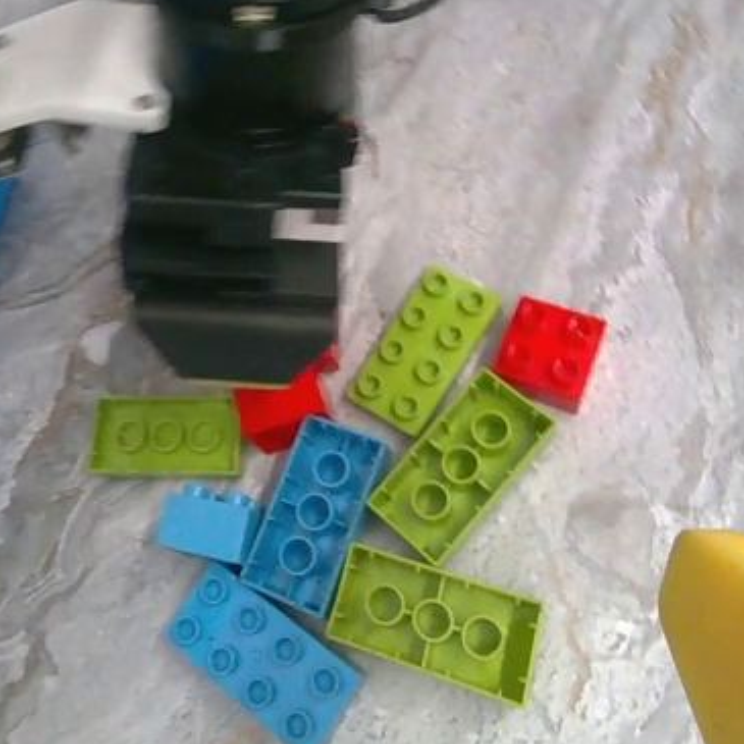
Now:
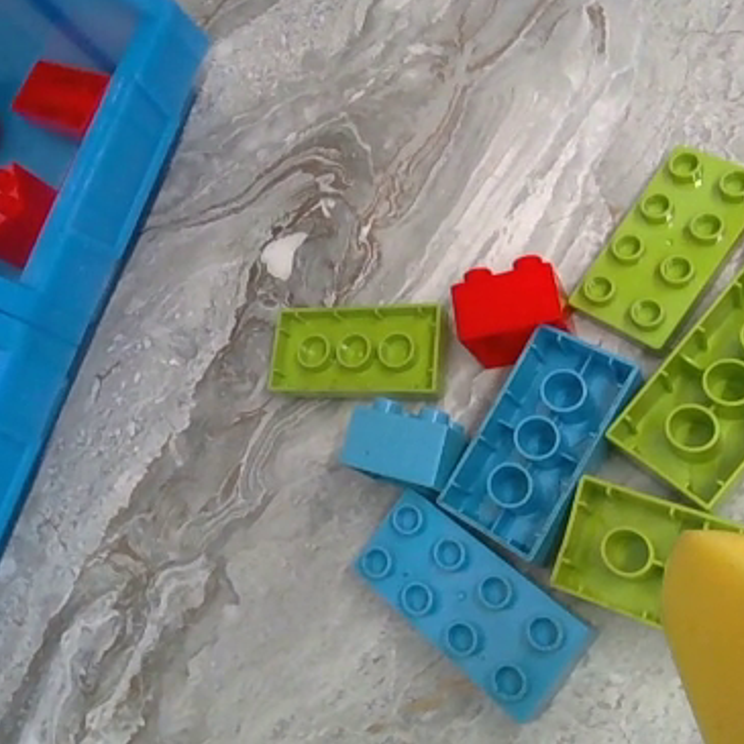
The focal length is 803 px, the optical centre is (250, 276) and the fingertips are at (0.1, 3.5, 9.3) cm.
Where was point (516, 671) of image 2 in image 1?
[302, 716]
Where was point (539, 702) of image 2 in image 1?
[321, 740]
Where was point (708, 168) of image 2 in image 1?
[453, 286]
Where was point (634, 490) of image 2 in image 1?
[391, 553]
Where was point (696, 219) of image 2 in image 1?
[443, 328]
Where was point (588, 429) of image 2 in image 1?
[352, 497]
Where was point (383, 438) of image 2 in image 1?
[194, 520]
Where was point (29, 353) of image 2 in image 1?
out of view
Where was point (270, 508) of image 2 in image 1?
[87, 581]
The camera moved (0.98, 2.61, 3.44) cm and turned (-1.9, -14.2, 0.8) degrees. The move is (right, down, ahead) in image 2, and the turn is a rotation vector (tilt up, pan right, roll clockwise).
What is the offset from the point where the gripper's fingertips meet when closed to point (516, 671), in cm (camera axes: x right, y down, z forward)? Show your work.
Same point in image 1: (302, 716)
Lens distortion: small
With the camera's turn undone = (302, 716) rotated by (1.9, 14.2, -0.8) degrees = (513, 700)
Shift in y = 700 - 671 = 29 px
Pixels from centre = 700 - 276 = 424 px
Depth = (focal length * move down - pixels from centre * move ahead) / shift = (803 * 2.61 - 424 * 3.44) / 29 = (2095.83 - 1458.56) / 29 = 637.27 / 29 = 22.0 cm
Right of the camera: about 7.4 cm
Down from the camera: about 11.0 cm
Offset = (right, down, depth) - fingertips = (7.4, 11.0, 22.0) - (0.1, 3.5, 9.3) = (7.3, 7.5, 12.7) cm
If I closed now, would that point be between the fingertips? no
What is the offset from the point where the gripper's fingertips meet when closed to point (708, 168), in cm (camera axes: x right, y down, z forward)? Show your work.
Same point in image 1: (453, 286)
Lens distortion: small
With the camera's turn undone = (453, 286) rotated by (1.9, 14.2, -0.8) degrees = (684, 254)
Shift in y = 254 - 168 = 86 px
Pixels from centre = 254 - 276 = -22 px
Depth = (focal length * move down - pixels from centre * move ahead) / shift = (803 * 2.61 - (-22) * 3.44) / 86 = (2095.83 - (-75.68)) / 86 = 2171.51 / 86 = 25.3 cm
Right of the camera: about 14.6 cm
Down from the camera: about -3.5 cm
Offset = (right, down, depth) - fingertips = (14.6, -3.5, 25.3) - (0.1, 3.5, 9.3) = (14.5, -7.0, 16.0) cm
If I closed now, would that point be between the fingertips? no
